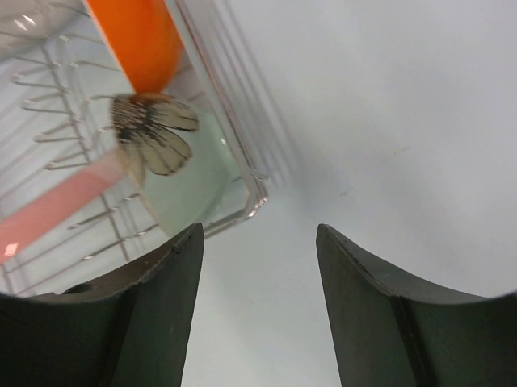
[request] Is my hand nearer to the small white-and-orange bowl located at column 138, row 41 or to the pale green bowl located at column 195, row 181?
[reply] pale green bowl
[request] Sideways adjustment for the cream-and-pink plate located at column 48, row 213? Report lengths in inches. Leave out the unit. Positive means left.
[reply] 5
[request] What is the projected distance from the fingertips to the cream-and-pink plate located at column 48, row 213 along the approach direction? Report lengths in inches. Leave out the unit.
[reply] 1
